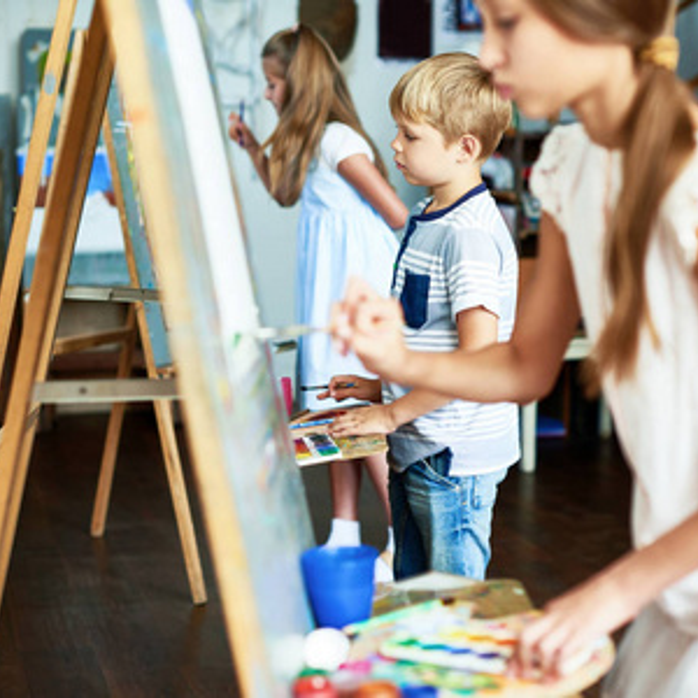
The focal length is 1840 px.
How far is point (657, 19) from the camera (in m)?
2.041
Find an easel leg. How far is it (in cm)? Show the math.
Location: (159, 403)
Edge pixels: (108, 110), (196, 603)
Span in pixels = √((196 - 108)² + (603 - 110)²) = 501 px
Physical span ≈ 112.9 cm
Depth = focal length × physical span / span in pixels = 1840 × 112.9 / 501 = 414.6 cm
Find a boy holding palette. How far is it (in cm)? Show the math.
Location: (445, 319)
Edge pixels: (440, 571), (454, 54)
Span in pixels = √((454 - 440)² + (571 - 54)²) = 517 px
Physical span ≈ 86.7 cm
Depth = focal length × physical span / span in pixels = 1840 × 86.7 / 517 = 308.6 cm
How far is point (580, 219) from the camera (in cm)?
213.9
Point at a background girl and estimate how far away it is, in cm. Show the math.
Location: (329, 222)
Edge pixels: (305, 26), (380, 575)
Span in pixels = √((380 - 305)² + (575 - 26)²) = 554 px
Physical span ≈ 130.3 cm
Depth = focal length × physical span / span in pixels = 1840 × 130.3 / 554 = 432.8 cm
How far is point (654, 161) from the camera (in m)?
2.007
